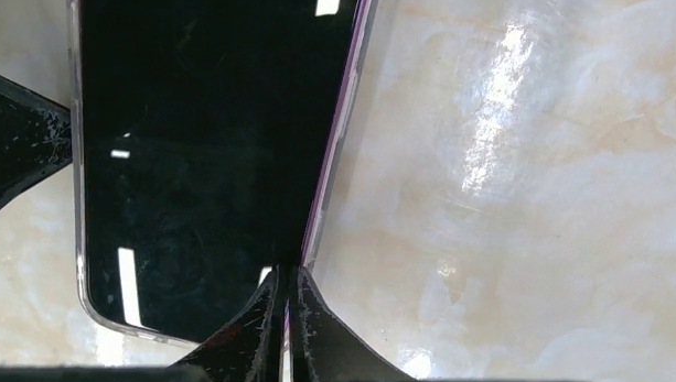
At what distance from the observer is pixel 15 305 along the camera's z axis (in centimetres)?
16.7

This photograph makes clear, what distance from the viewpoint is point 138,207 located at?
0.140 metres

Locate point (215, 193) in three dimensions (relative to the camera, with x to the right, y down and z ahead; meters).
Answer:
(-0.036, 0.001, 0.138)

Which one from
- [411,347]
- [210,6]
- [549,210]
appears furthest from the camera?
[411,347]

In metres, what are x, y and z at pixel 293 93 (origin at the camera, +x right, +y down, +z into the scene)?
(-0.012, -0.026, 0.127)

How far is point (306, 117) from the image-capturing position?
0.426 ft

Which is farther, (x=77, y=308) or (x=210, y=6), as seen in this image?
(x=77, y=308)

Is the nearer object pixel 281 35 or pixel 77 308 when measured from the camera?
pixel 281 35

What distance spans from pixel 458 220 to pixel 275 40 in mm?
77

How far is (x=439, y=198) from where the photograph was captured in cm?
14.8

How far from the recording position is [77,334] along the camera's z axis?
171 millimetres

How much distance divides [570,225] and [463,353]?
57 millimetres

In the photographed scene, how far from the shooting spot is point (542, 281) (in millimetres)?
157

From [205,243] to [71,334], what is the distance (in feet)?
0.254

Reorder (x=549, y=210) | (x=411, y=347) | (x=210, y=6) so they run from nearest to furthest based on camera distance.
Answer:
(x=210, y=6), (x=549, y=210), (x=411, y=347)

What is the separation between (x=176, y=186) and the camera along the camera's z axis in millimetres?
137

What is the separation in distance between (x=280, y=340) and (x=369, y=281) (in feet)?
0.206

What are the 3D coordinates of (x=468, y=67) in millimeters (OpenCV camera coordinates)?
(35, -33, 134)

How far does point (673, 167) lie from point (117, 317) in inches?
6.99

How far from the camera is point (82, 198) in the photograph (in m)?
0.139

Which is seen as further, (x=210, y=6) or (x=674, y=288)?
(x=674, y=288)

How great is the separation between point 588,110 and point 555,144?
0.040ft

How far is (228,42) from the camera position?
0.123 m
